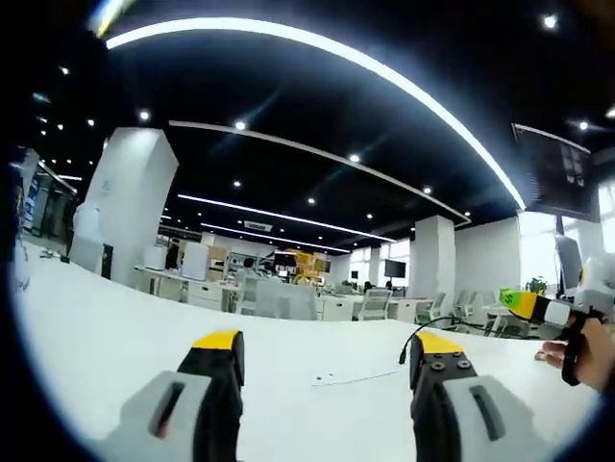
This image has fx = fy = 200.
sensor-to-pixel [368, 137] distance - 8.6 ft
pixel [302, 191] depth value - 14.3 ft
pixel [302, 191]–pixel [288, 375] distance - 13.9 ft
